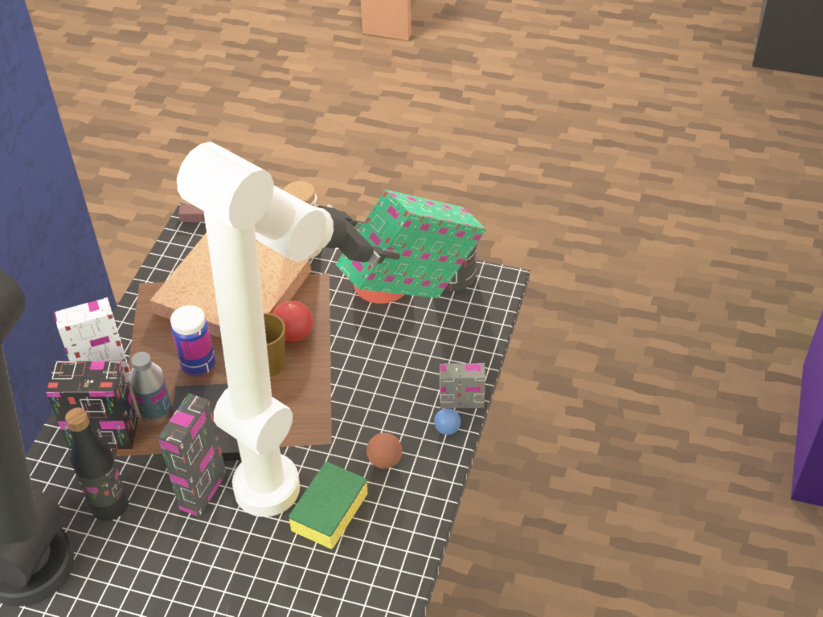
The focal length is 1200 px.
Q1. Does the box seen at (462,386) lie beyond 4.7 m of the camera? True or false?
A1. false

Q2. depth from camera for the bottle seen at (96,468)
Use metres. Reply in plain English.
A2. 1.76 m from the camera.

Q3. Could you tell me how far apart the box seen at (462,386) and the bottle seen at (96,468) really are, in metres? Reply in plain English.
A3. Straight line: 0.59 m.

Q4. Please report the distance between the lens and the spot at (341,265). Use metres. Reply in plain English.
A4. Somewhere near 1.84 m.

Q5. Of the two, the ball seen at (384,451) and the spot at (805,88), which one is farther back? Reply in plain English.
A5. The farther one is the spot at (805,88).

Q6. Okay, the spot at (701,308) versus the spot at (814,594): which one's closer to the camera? Reply in plain English.
A6. The spot at (814,594) sits closer.

Q7. Compute the depth of the spot at (782,183) in camera coordinates. Use metres. Reply in plain English.
A7. I'd say 3.28 m.

Q8. Could you estimate how far the spot at (624,267) is from the camera, in metres? Reply in plain English.
A8. About 3.08 m.

